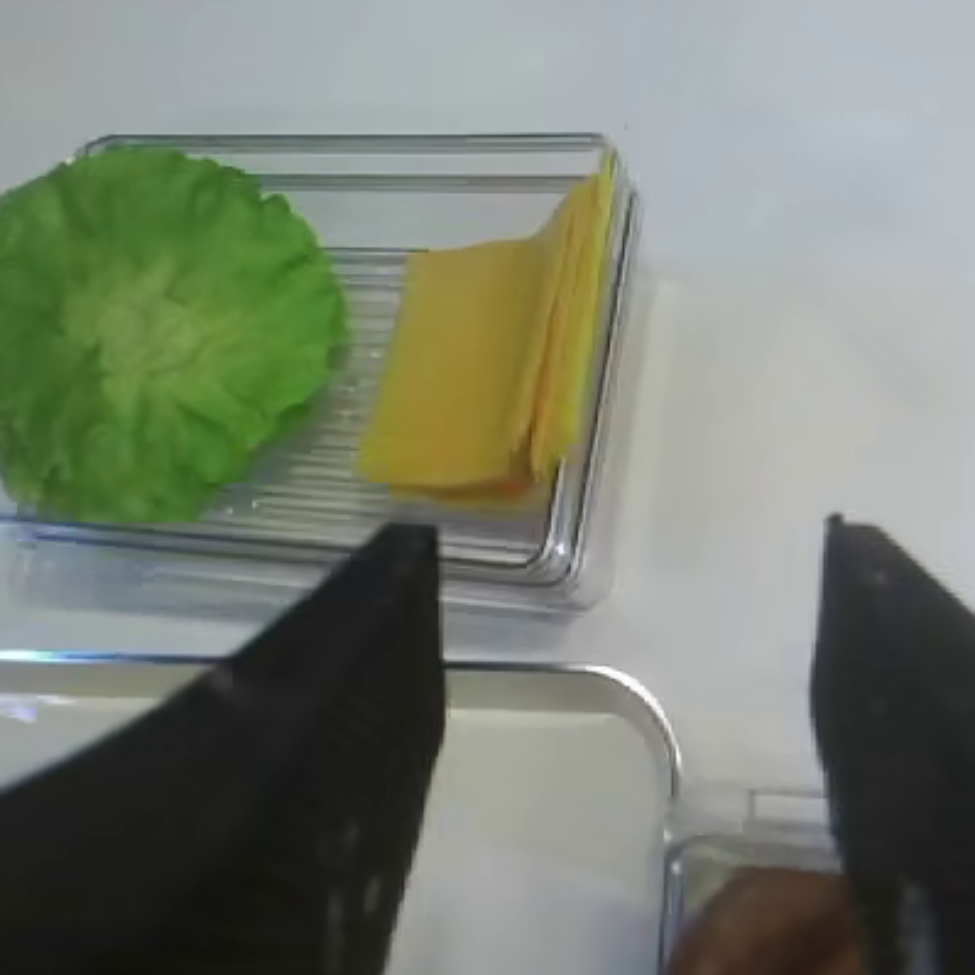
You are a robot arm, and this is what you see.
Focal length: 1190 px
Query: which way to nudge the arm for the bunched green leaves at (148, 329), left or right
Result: Left
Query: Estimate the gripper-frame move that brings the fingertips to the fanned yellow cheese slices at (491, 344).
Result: Left: 4 centimeters; down: 6 centimeters; forward: 25 centimeters
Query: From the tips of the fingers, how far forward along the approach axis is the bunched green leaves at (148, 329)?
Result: 27 centimeters
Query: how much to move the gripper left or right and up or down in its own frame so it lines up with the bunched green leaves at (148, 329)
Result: Left: 16 centimeters; down: 7 centimeters
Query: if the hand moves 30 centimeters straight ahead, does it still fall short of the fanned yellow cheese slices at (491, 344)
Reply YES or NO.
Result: NO
